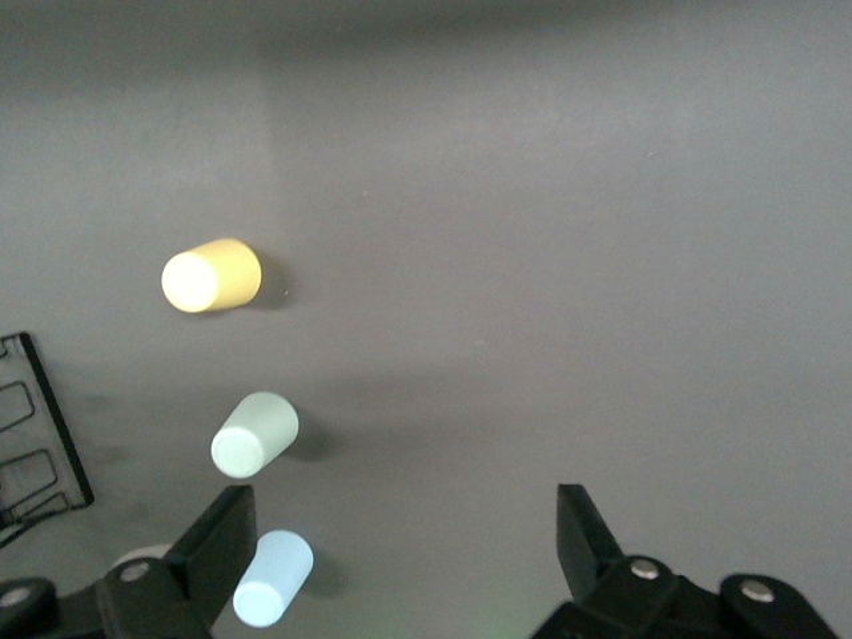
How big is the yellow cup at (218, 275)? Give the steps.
Real span ≈ 10.3 cm
Opposite edges: (163, 289), (259, 265)
Span in the image = sqrt((259 - 163)^2 + (289 - 265)^2) = 99 px
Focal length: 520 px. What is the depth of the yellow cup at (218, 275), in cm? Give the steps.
Depth = focal length * real span / span in the image = 520 * 10.3 / 99 = 54.1 cm
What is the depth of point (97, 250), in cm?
57.8
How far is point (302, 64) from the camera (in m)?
0.53
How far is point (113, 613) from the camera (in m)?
0.09
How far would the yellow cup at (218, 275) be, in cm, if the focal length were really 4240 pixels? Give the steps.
Depth = focal length * real span / span in the image = 4240 * 10.3 / 99 = 441.1 cm
